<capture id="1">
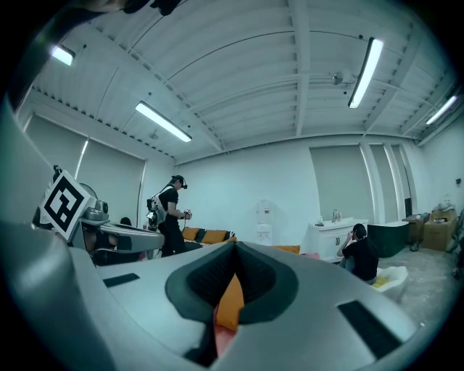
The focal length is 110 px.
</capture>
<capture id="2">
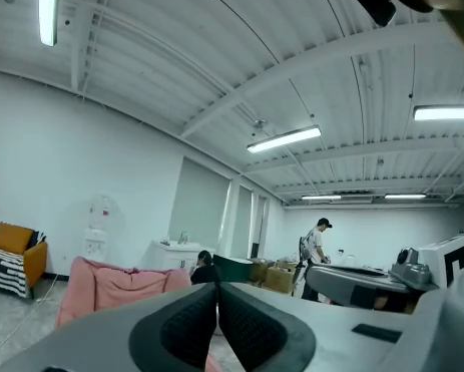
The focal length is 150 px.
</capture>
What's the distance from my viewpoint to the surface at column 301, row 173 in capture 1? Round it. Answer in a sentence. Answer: It's about 2.3 m away.
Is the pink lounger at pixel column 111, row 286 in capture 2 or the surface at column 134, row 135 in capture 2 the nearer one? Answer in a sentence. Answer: The pink lounger at pixel column 111, row 286 in capture 2 is nearer.
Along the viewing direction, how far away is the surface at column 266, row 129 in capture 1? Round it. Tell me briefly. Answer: Roughly 2.5 m from the viewpoint.
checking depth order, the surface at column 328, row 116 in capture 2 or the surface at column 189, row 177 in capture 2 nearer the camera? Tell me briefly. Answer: The surface at column 328, row 116 in capture 2.
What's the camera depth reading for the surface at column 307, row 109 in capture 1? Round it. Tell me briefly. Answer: Somewhere near 1.8 m.
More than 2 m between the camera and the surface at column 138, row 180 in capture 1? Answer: yep
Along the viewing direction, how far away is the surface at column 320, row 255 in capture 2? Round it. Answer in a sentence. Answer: That's 2.7 m.
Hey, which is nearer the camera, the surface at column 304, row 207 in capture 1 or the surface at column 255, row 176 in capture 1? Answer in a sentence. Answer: The surface at column 304, row 207 in capture 1 is the nearer one.
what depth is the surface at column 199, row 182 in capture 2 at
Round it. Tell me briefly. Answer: Depth: 3.6 m.
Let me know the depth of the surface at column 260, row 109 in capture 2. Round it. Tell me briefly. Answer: Roughly 2.4 m from the viewpoint.
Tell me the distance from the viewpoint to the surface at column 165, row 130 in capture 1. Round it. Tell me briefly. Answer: Depth: 2.4 m.
